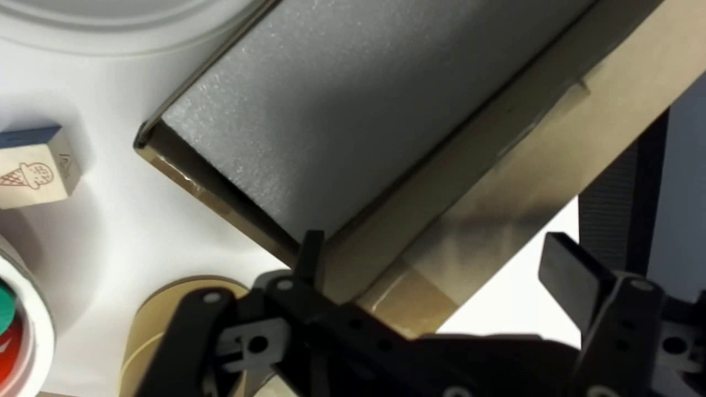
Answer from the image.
<question>How far from the point at <23, 30> is the point at <185, 256>?
1. 10 cm
2. 15 cm</question>
<answer>2. 15 cm</answer>
<question>What is the distance between the point at <67, 302> and the point at <343, 310>, measured point to point?
1. 74 cm
2. 129 cm
3. 25 cm
4. 43 cm</question>
<answer>3. 25 cm</answer>
<question>Measure the point at <661, 309> to the point at <174, 54>, straight line.
1. 50 cm
2. 24 cm</question>
<answer>2. 24 cm</answer>
<question>How much extra depth does the point at <185, 256> have over the point at <343, 310>?
1. 18 cm
2. 10 cm
3. 33 cm</question>
<answer>1. 18 cm</answer>
<question>Tell which is farther away: the point at <23, 30> or the point at <174, 54>.
1. the point at <174, 54>
2. the point at <23, 30></question>
<answer>1. the point at <174, 54></answer>
<question>How far back is the point at <57, 259> relative to the point at <661, 309>, as seen by the camera?
1. 8 cm
2. 14 cm</question>
<answer>2. 14 cm</answer>
